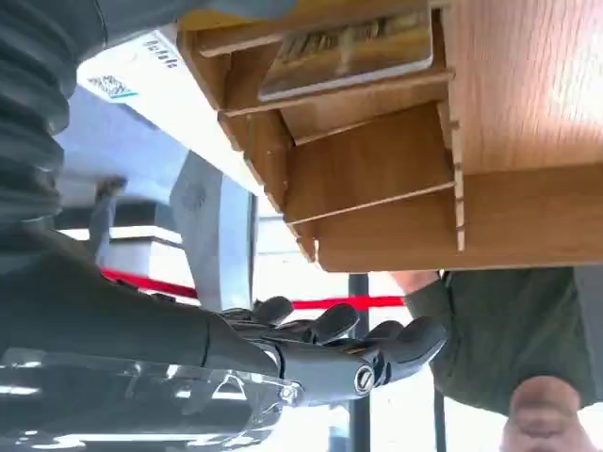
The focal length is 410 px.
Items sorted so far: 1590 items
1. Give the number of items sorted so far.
1590 items
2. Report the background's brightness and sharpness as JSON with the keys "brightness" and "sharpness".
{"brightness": "very bright, overexposed in places", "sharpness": "blurry"}
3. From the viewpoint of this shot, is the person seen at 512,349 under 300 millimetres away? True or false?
False.
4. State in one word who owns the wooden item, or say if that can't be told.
Unknown
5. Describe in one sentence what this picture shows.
A dark robotic hand reaches out beside a wooden compartmented holder, with a person in a dark top and a bright, blurry background behind it.
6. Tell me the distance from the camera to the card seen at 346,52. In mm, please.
Somewhere near 130 millimetres.
